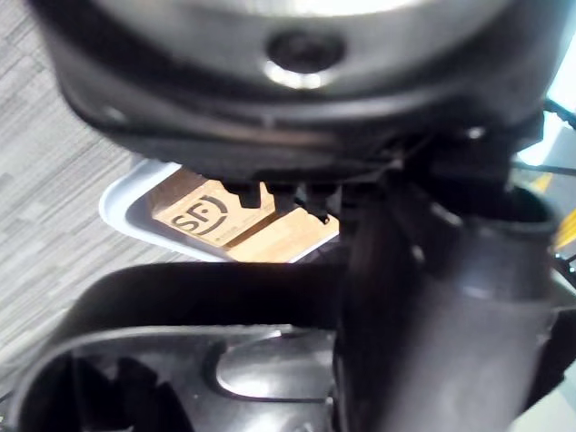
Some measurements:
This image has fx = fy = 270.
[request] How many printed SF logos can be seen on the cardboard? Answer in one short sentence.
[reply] There is one SF logo visible.
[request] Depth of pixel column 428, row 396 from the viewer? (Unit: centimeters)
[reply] Around 4.5 centimeters.
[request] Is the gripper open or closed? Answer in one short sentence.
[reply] It can't be clearly told from this view whether the gripper is open or closed.
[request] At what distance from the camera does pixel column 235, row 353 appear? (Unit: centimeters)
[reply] Around 8.3 centimeters.
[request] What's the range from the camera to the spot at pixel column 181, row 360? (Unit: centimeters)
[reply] Around 8.3 centimeters.
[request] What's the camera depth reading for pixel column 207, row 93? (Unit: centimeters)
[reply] Around 4.6 centimeters.
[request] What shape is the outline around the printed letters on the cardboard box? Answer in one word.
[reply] Round
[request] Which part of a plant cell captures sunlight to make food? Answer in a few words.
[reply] The chloroplast
